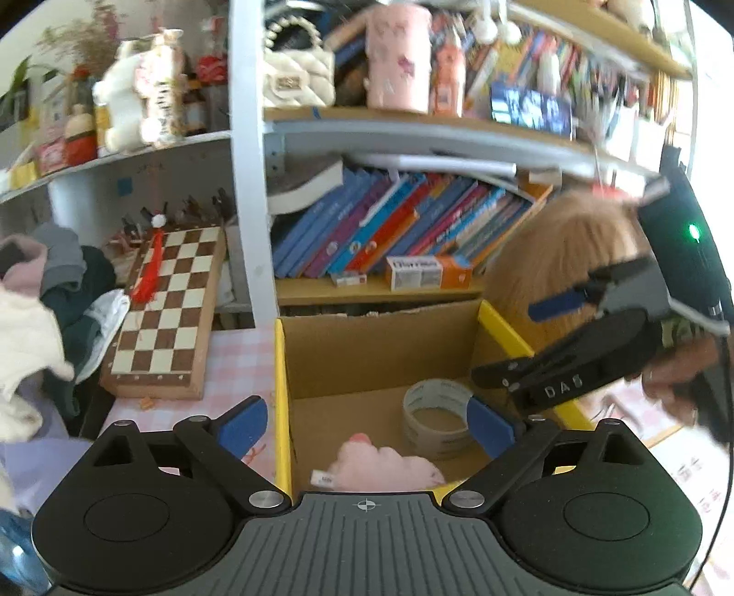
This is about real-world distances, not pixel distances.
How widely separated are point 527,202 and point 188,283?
0.59m

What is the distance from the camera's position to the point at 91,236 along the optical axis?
526 millimetres

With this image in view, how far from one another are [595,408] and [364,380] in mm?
316

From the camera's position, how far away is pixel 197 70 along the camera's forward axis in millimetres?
398

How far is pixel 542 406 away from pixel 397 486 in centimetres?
12.8

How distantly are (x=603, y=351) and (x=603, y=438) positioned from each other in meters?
0.09

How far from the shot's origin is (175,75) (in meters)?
0.34

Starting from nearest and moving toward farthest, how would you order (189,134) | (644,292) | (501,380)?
(644,292) → (501,380) → (189,134)

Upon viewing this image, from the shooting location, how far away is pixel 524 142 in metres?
0.54

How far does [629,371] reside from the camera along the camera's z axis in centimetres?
13.5

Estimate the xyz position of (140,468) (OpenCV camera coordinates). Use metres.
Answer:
(-0.053, 0.035, 0.061)

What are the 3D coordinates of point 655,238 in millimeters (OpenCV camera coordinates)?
(123, -33, 105)

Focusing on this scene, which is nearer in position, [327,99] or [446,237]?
[327,99]

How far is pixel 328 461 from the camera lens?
329 millimetres

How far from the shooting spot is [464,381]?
0.42m

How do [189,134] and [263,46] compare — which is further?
[189,134]

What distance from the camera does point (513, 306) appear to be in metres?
0.38

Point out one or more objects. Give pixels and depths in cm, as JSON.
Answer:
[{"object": "orange-white carton", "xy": [427, 273], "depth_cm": 55.6}, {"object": "pink plush toy", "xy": [386, 468], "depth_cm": 24.6}, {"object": "wooden chessboard", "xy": [170, 312], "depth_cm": 39.8}, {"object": "pink checked cloth", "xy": [239, 358], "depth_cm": 45.7}]
